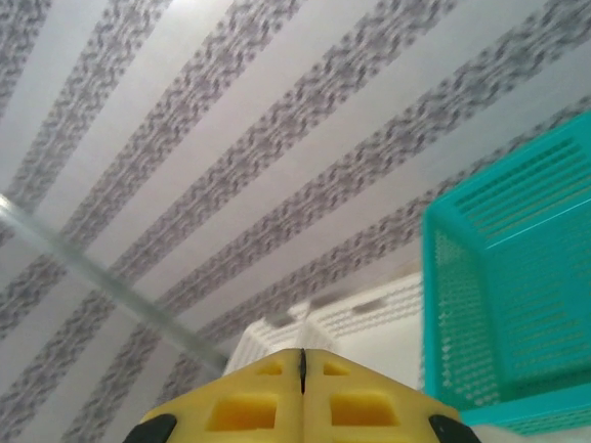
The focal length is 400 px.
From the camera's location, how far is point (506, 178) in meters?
0.548

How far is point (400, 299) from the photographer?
595 millimetres

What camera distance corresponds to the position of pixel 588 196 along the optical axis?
0.517 m

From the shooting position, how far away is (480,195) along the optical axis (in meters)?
0.572

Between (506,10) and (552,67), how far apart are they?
0.313 ft

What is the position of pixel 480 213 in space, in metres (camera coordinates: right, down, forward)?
(0.271, -0.012, 0.583)

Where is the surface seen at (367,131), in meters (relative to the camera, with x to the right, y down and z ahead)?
(0.109, -0.137, 0.610)

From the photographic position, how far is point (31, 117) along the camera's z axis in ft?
2.444

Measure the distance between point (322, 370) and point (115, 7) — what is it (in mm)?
666

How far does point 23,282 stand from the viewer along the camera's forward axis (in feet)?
2.818

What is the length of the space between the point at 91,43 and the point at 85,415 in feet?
2.334

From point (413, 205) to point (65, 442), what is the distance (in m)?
0.792

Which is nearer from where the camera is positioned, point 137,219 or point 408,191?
point 408,191

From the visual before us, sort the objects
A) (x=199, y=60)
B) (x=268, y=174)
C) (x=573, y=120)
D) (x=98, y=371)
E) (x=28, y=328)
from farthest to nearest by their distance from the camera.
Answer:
(x=98, y=371) > (x=28, y=328) > (x=268, y=174) > (x=199, y=60) > (x=573, y=120)

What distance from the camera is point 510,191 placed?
0.554m

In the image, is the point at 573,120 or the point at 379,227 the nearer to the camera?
the point at 573,120

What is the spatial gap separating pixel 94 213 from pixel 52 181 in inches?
4.02

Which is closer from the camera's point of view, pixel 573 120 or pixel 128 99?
pixel 573 120

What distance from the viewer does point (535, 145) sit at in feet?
1.692

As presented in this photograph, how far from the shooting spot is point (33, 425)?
29.87 inches

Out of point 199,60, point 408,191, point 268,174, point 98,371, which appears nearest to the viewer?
point 199,60

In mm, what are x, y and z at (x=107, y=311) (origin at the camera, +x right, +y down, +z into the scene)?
(-443, 212, 952)

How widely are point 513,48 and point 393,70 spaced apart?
0.149m
